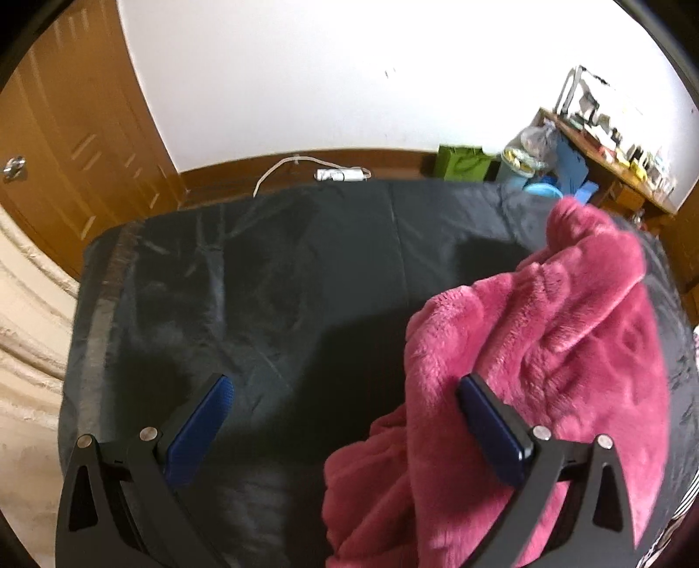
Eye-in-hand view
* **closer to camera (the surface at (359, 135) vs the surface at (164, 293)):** surface at (164, 293)
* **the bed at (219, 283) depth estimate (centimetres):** 26
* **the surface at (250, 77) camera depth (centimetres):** 75
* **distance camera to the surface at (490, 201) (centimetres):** 30
